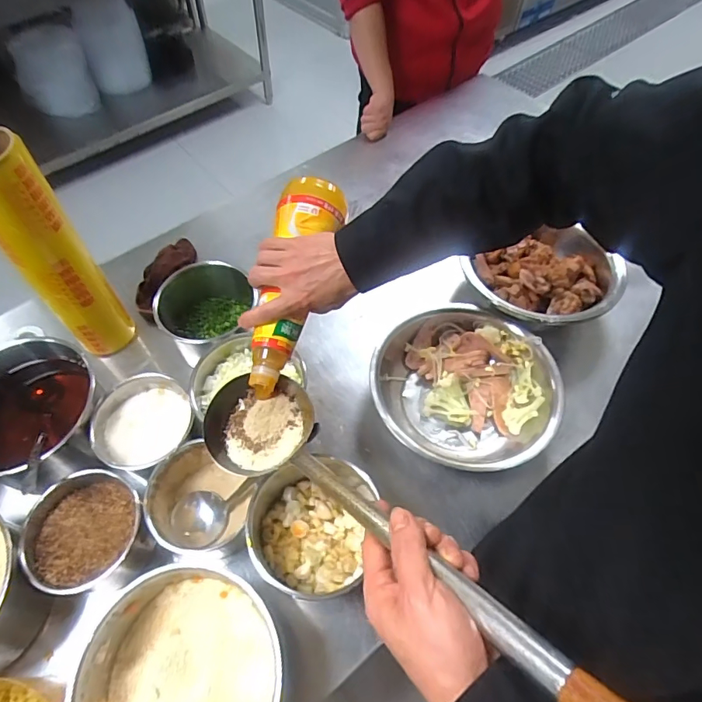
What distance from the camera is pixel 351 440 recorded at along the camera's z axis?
0.698 m

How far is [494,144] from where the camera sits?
17.13 inches

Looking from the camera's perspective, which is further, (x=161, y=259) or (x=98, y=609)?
(x=161, y=259)

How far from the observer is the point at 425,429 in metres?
0.699

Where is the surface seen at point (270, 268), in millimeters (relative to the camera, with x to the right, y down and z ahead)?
(-90, -92, 508)

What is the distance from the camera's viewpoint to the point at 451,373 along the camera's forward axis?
0.710 meters

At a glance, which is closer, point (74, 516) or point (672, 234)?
point (672, 234)

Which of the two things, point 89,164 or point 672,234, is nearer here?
point 672,234

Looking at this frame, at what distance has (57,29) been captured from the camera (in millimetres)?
2091

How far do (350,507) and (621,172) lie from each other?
313 millimetres

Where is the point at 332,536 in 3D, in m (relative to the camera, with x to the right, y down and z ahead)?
(-0.024, 0.230, 0.586)

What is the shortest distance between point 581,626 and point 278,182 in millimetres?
861

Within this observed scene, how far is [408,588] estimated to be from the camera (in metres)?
0.303

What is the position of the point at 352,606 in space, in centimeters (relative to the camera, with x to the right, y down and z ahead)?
(0.0, 30.7, 57.0)

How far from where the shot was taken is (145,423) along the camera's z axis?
648mm

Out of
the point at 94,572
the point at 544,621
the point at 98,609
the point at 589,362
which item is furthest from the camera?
the point at 589,362

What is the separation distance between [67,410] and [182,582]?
0.314 meters

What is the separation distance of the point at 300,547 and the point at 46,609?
1.054ft

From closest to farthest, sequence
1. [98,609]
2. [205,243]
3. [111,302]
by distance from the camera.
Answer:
[98,609], [111,302], [205,243]

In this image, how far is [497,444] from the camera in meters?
0.678

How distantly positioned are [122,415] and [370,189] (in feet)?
2.176

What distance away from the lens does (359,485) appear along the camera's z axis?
0.601m

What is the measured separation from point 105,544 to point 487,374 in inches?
21.97
